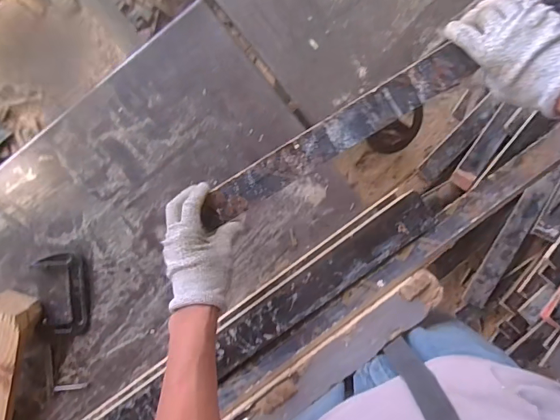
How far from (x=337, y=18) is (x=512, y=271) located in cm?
117.1

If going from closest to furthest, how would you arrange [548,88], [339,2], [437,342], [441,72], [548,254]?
[548,88] → [441,72] → [437,342] → [339,2] → [548,254]

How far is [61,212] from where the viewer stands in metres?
0.634

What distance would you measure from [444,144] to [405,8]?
83.3 cm

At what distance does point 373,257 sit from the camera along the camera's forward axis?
0.635m

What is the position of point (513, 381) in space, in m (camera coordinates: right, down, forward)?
(0.243, 0.180, 0.452)

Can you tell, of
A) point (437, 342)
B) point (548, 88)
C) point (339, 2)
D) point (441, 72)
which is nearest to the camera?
point (548, 88)

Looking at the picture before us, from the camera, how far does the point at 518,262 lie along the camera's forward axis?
1438 mm

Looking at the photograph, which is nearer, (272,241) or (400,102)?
(400,102)

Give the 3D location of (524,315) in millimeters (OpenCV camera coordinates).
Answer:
(791, 342, 1410)

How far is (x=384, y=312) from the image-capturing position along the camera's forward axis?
609 mm

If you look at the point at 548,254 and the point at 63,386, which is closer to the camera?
the point at 63,386

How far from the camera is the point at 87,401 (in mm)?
657

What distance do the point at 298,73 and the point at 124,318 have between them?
47.4 cm

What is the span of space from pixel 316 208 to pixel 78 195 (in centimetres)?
37.5

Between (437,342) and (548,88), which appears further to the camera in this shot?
(437,342)

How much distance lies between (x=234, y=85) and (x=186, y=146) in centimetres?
12.1

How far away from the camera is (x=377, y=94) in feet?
1.743

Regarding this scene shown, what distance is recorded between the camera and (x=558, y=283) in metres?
1.365

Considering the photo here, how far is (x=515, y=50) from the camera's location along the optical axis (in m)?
0.447

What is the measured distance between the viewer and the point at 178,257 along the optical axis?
1.594 feet

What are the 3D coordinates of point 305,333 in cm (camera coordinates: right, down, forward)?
(3.8, 18.6, 63.2)

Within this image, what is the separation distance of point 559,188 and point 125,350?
52.71 inches
